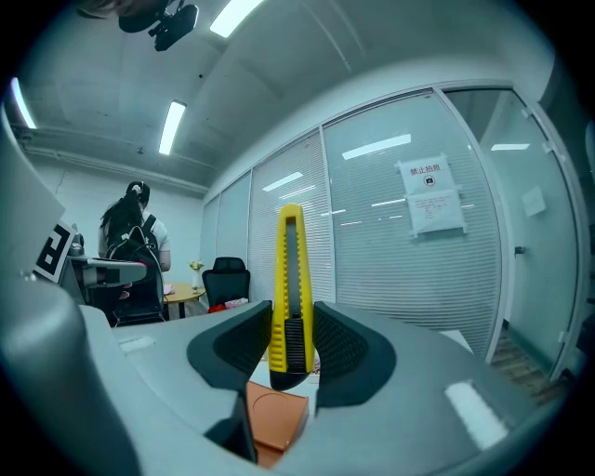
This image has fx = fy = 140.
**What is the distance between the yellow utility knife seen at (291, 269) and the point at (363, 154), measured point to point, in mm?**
1099 mm

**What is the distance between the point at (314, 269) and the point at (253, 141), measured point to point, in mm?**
2034 mm

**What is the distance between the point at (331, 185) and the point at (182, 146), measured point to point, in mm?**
3465 mm

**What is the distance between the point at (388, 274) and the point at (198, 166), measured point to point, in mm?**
4113 mm

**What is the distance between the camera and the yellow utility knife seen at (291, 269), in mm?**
109 mm

